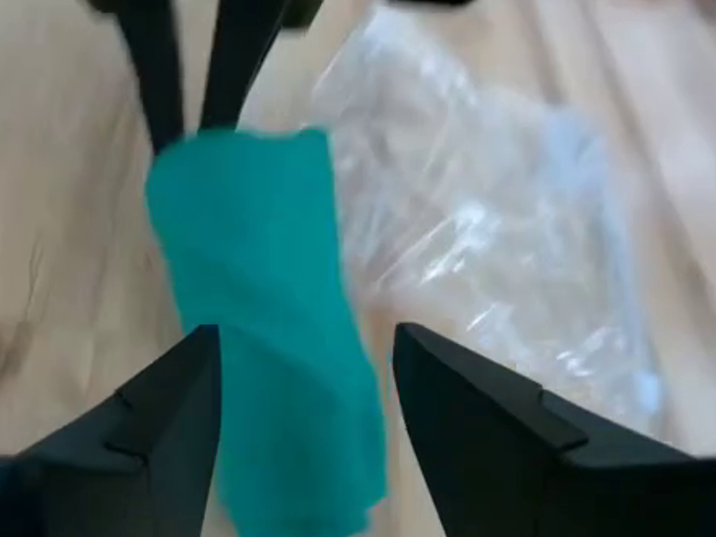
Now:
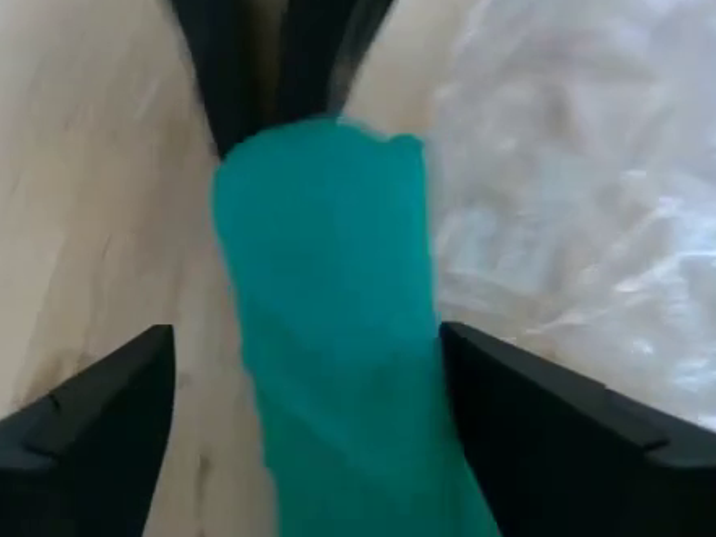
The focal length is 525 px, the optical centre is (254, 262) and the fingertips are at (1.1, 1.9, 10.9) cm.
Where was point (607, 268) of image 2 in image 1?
[420, 250]
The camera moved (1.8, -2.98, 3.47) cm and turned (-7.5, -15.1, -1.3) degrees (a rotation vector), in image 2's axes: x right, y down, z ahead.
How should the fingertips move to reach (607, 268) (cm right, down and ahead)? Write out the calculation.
In image 1: (420, 250)
Lens distortion: small
Without the rotation = (420, 250) rotated by (7.5, 15.1, 1.3) degrees = (595, 180)
Parallax in y = 180 - 268 = -88 px
Pixels from centre = 180 - 262 = -82 px
Depth = (focal length × move down - pixels from centre × move ahead) / parallax = (525 × (-2.98) - (-82) × 3.47) / (-88) = (-1564.5 - (-284.54)) / (-88) = -1279.96 / (-88) = 14.5 cm
Right of the camera ≈ 9.9 cm
Down from the camera ≈ 0.2 cm
From the fingertips = (right, down, depth) - fingertips = (9.9, 0.2, 14.5) - (1.1, 1.9, 10.9) = (8.8, -1.7, 3.6) cm
Is that point where the fingertips would close? no
